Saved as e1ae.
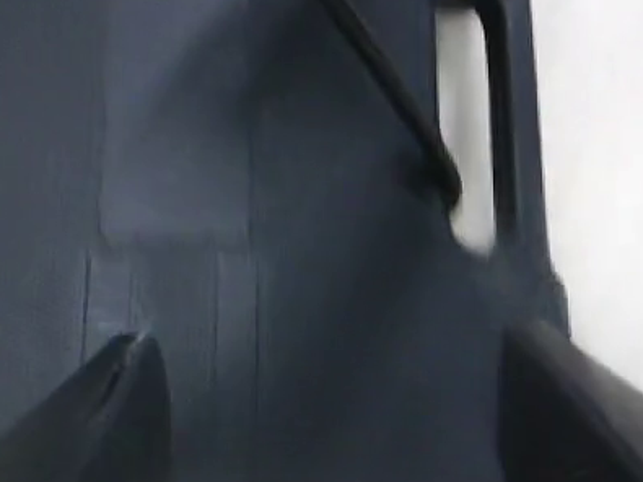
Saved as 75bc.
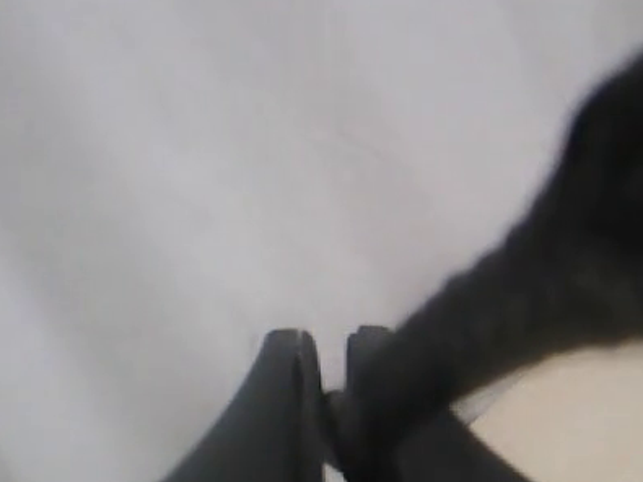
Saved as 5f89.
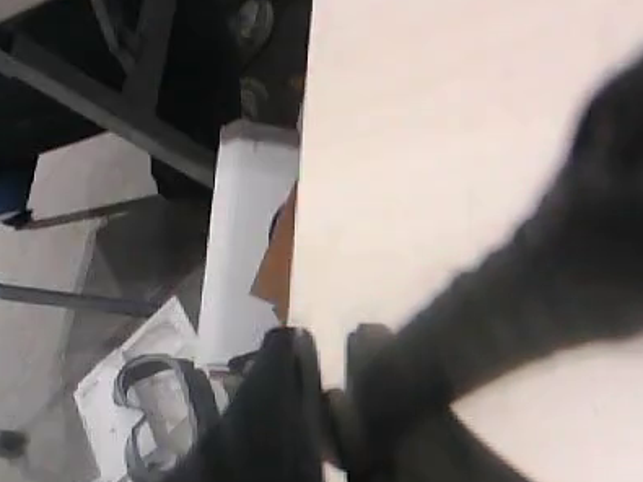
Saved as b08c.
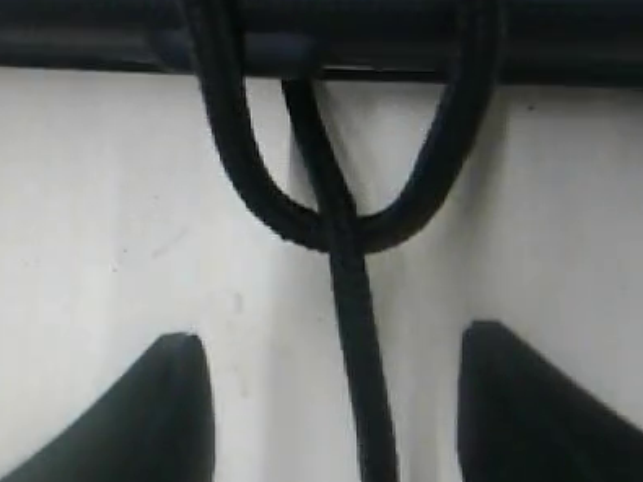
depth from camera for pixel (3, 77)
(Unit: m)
0.191
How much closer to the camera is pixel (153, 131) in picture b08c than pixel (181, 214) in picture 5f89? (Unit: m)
1.757
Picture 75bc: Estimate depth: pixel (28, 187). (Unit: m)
0.534
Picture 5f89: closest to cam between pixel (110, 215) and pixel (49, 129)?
pixel (49, 129)
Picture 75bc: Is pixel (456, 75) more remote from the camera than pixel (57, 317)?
yes
